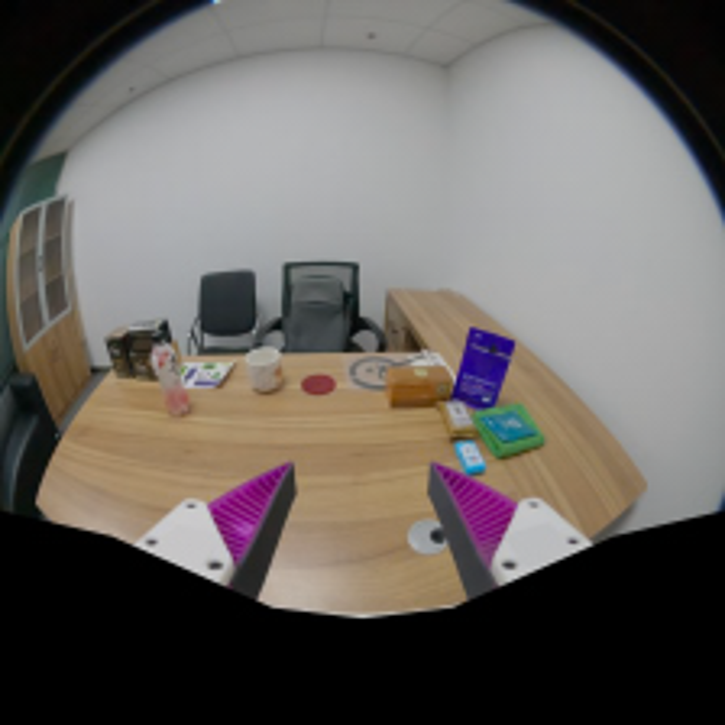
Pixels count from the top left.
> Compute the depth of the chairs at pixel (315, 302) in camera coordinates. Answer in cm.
139.1
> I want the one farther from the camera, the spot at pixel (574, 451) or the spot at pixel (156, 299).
spot at pixel (156, 299)
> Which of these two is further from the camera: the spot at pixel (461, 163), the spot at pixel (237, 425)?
spot at pixel (461, 163)
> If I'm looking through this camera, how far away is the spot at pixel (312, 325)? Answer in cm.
137.8
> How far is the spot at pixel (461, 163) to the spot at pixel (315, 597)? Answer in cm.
201.8
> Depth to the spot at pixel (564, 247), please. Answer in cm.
75.8
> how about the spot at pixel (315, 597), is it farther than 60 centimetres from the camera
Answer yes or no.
No.
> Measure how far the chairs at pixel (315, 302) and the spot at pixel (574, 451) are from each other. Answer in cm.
126.5
